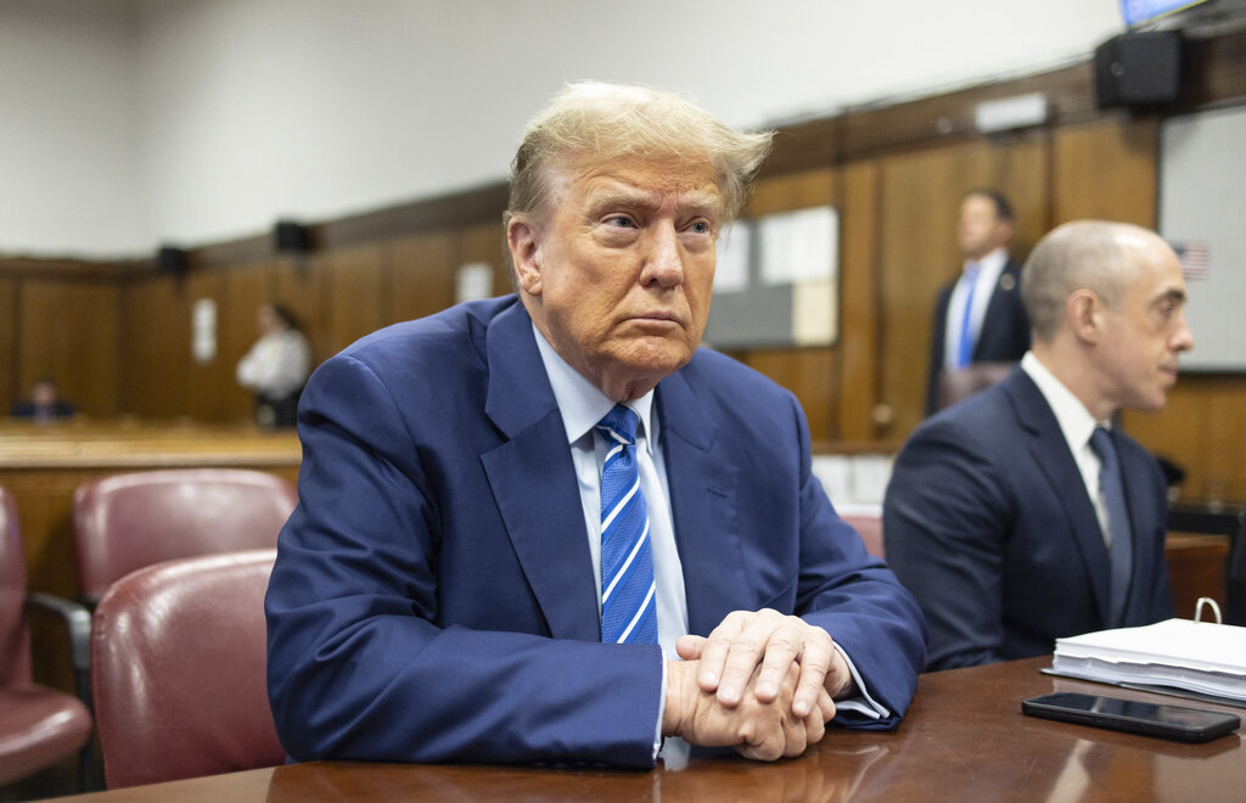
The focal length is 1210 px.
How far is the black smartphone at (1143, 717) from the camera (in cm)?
121.6
